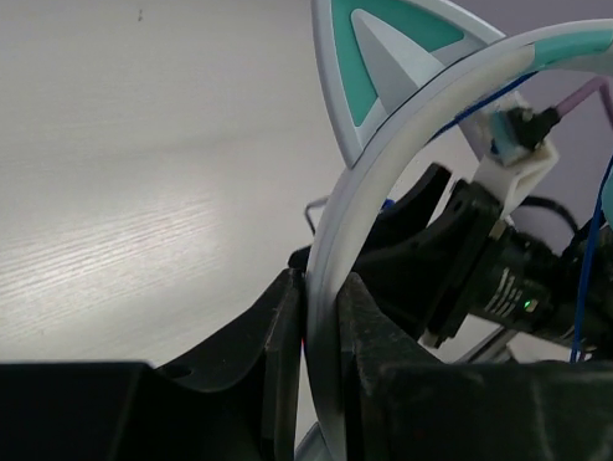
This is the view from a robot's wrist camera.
How far do you reckon the pale headband located at (331, 232) is from the surface at (47, 178)? [cm] Roughly is fine.
=> 38
What is the depth separation between the surface at (87, 150) and the surface at (308, 80), the farther of the two? [cm] Roughly is fine.
=> 19
How far away does the pale headband located at (331, 232) sit from the point where this was shot? [cm] Roughly is fine.
=> 12
Please estimate how far the surface at (458, 30) lies from the surface at (87, 150). [cm] Roughly is fine.
=> 41
Could you estimate how far the surface at (333, 287) is from the camera? [cm] Roughly is fine.
=> 13
